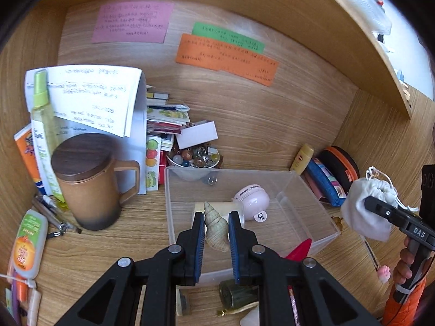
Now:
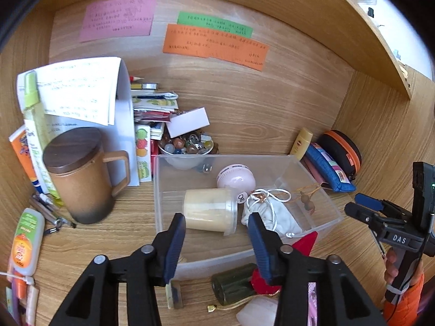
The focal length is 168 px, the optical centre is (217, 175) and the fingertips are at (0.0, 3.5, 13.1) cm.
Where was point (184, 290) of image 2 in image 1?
[191, 298]
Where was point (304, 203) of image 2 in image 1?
[303, 216]
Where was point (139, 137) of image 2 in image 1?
[149, 147]
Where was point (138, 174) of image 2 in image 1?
[146, 182]
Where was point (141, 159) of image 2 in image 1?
[150, 168]
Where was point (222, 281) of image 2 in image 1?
[230, 287]
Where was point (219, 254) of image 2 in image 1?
[223, 264]
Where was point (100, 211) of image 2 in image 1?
[107, 218]
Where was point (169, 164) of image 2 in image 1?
[176, 175]
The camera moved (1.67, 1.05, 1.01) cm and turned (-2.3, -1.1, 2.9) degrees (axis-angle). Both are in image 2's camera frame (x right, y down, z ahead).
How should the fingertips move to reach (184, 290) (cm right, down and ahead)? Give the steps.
Match in image 1: (191, 298)
Lens distortion: too large to triangulate
Estimated depth ≈ 16.3 cm
Right of the camera ≈ -4.0 cm
Down from the camera ≈ 13.9 cm
Offset = (right, down, depth) - fingertips = (-4.0, 13.9, 16.3) - (0.0, 3.5, 13.1) = (-4.0, 10.4, 3.2) cm
Is that point where the fingertips would close? no
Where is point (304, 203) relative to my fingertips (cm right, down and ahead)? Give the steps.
Match in image 1: (303, 216)
Lens distortion: too large to triangulate
Estimated depth ≈ 28.2 cm
Right of the camera ≈ 16.3 cm
Down from the camera ≈ 5.3 cm
Offset = (right, down, depth) - fingertips = (16.3, 5.3, 28.2) - (0.0, 3.5, 13.1) = (16.3, 1.8, 15.1) cm
Is that point where the fingertips would close? no
